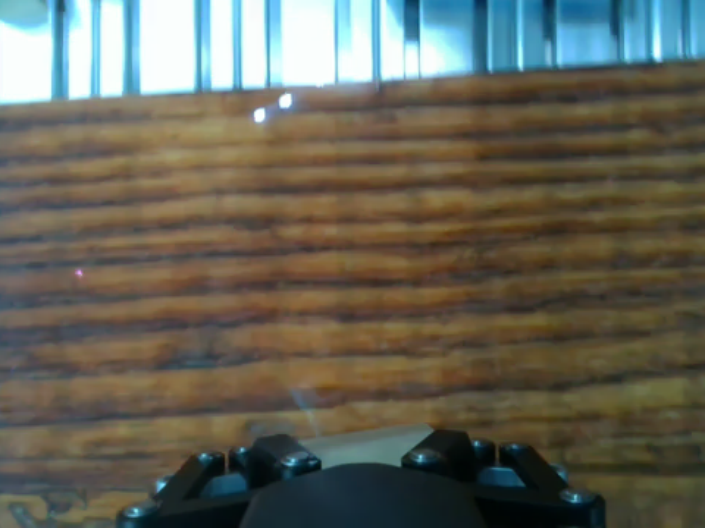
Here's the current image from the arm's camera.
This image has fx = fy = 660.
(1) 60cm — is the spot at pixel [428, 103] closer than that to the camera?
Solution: yes
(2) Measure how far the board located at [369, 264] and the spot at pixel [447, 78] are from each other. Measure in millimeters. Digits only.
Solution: 117
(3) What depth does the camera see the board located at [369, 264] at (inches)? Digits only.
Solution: 15.0
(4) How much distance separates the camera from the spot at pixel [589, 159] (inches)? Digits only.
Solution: 15.0
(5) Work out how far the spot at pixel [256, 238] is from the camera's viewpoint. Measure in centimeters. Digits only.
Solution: 38.0
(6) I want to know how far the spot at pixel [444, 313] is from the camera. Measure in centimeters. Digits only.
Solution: 38.1
